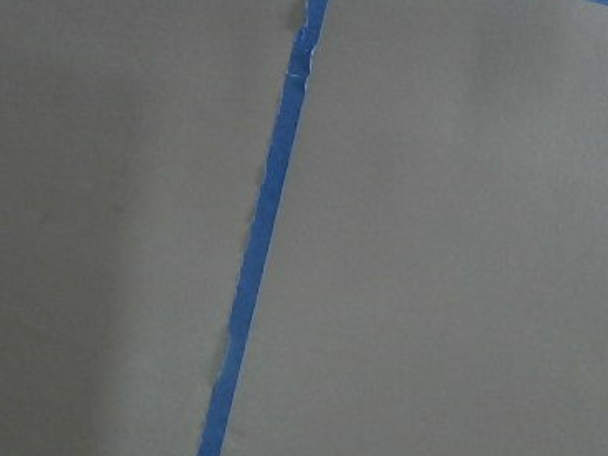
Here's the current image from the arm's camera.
point (x=169, y=72) depth value ... 32.4 centimeters
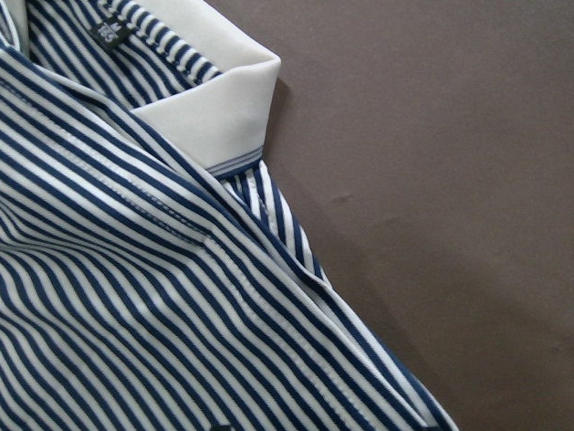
point (x=518, y=83) depth value ... 15.9 centimeters
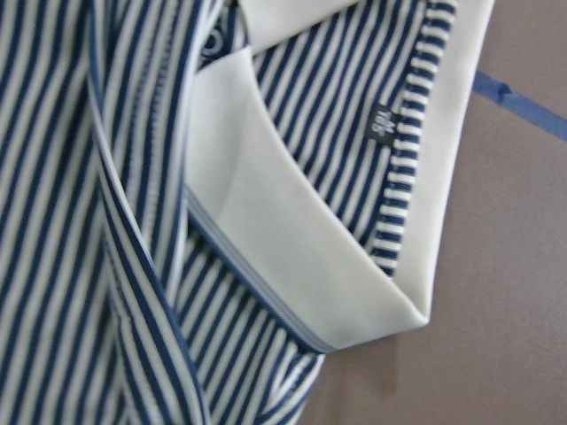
point (x=248, y=211) depth value ... 14.7 centimeters
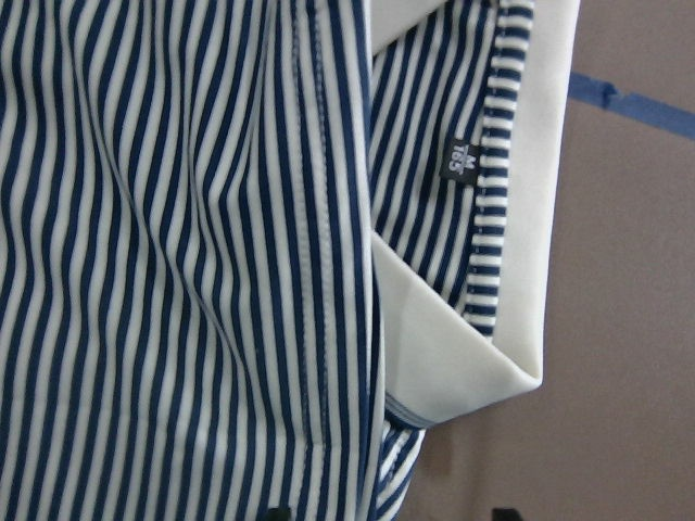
point (x=339, y=342) depth value ... 15.4 centimeters
